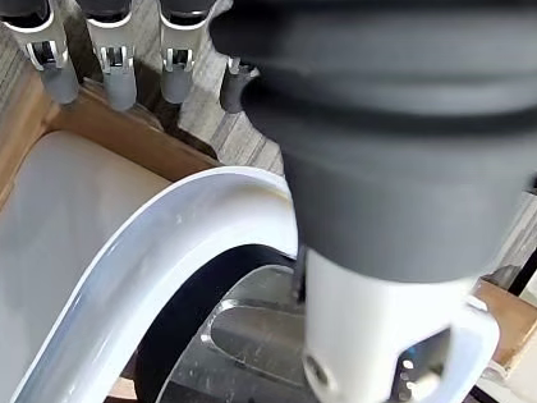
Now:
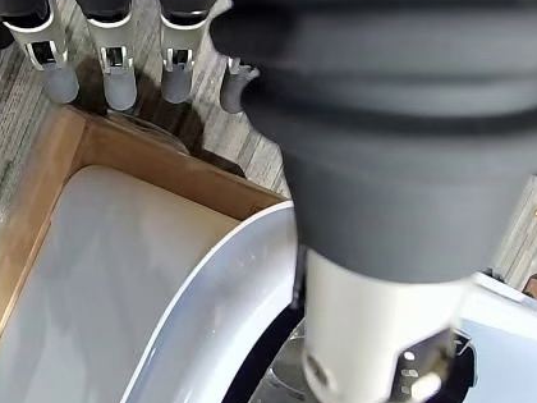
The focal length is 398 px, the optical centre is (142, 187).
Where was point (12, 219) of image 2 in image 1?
out of view
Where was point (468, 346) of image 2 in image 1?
hidden
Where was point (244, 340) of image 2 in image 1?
[163, 292]
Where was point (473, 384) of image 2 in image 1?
hidden
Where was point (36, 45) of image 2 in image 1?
on the gripper
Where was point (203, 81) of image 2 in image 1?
hidden
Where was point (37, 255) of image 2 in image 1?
out of view
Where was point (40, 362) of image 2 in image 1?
out of view
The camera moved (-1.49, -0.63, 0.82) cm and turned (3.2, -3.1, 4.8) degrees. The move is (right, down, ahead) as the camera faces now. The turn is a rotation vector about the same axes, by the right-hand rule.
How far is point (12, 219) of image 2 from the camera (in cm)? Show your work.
Match in image 1: out of view, so can't triangulate
Depth by eye ≈ 55.1 cm
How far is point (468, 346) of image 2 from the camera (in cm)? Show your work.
Match in image 1: hidden, so can't triangulate
Depth by eye ≈ 32.4 cm
